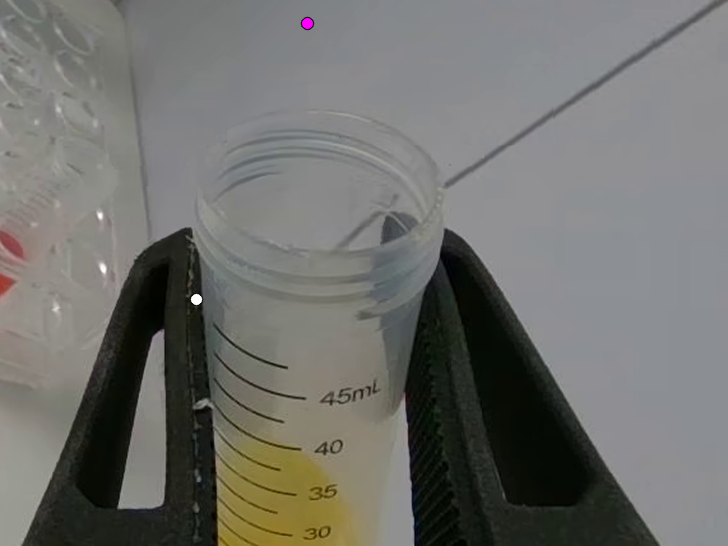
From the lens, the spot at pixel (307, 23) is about 0.547 metres away.
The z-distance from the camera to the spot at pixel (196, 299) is 0.115 metres.
